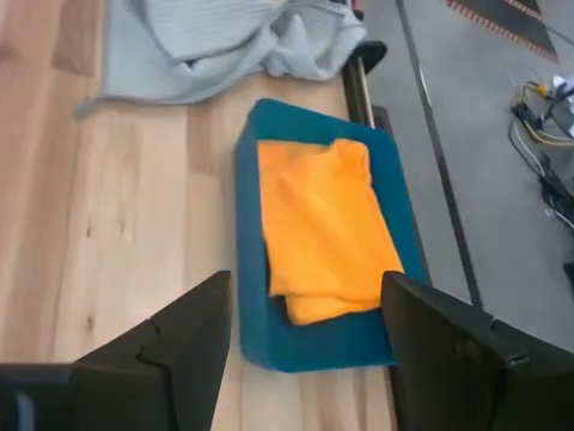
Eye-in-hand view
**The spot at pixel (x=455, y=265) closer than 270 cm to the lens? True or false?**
True.

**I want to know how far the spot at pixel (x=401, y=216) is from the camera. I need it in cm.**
~43.6 cm.

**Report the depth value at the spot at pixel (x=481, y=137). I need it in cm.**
~241.6 cm.

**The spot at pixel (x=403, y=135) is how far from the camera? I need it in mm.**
~2036 mm.

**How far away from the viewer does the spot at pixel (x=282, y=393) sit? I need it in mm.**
~349 mm.

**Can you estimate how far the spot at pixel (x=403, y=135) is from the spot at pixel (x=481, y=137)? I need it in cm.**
~70.4 cm.

